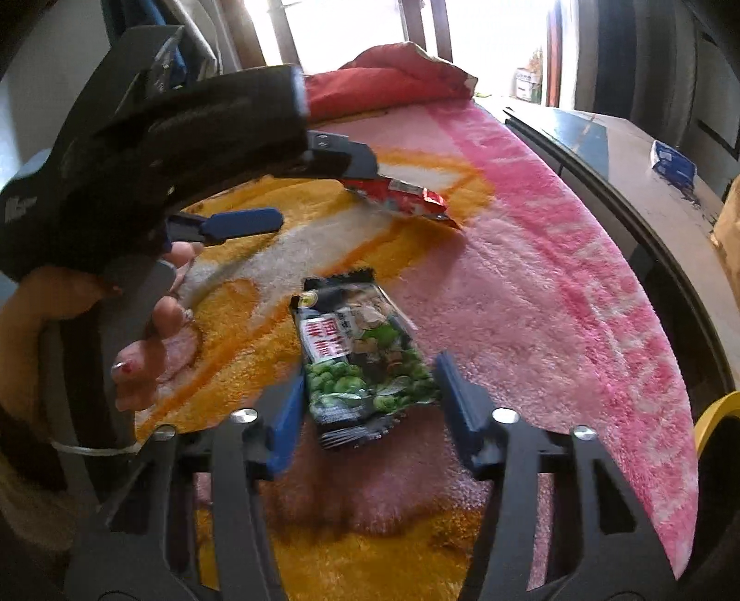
Q: At what distance from the camera does pixel (328, 389) appear, in centimeters? A rough figure will do.
A: roughly 10 cm
Q: What is the distance between the camera and pixel (159, 450), in centimeters? A rough figure will do.
A: roughly 5 cm
Q: What's the camera's distance to pixel (520, 174), in centimeters? A rough figure will do.
A: roughly 20 cm
Q: Find the distance between pixel (601, 372) and the camera. (in centimeters) A rough figure will do.
A: roughly 10 cm
Q: How far do you reckon pixel (302, 294) is from pixel (575, 213), in centimeters? A rough figure will do.
A: roughly 19 cm
Q: Let me know the depth of pixel (302, 294). (in centimeters) A rough figure will do.
A: roughly 12 cm
Q: Please give distance of pixel (328, 389) from pixel (520, 174). (in centimeters) A rough figure will do.
A: roughly 22 cm
